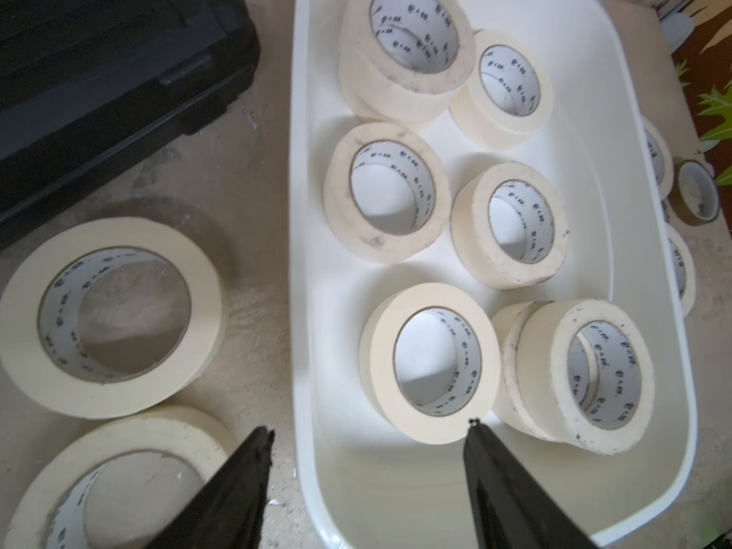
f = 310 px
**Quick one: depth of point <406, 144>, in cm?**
It's roughly 27.3 cm from the lens.

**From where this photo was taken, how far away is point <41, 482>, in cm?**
It's about 17.7 cm away.

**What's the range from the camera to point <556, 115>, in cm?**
Roughly 36.4 cm from the viewpoint.

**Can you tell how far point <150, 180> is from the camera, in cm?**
The camera is 24.9 cm from point <150, 180>.

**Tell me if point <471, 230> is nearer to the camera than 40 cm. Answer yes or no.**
yes

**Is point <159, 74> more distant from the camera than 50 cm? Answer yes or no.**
no

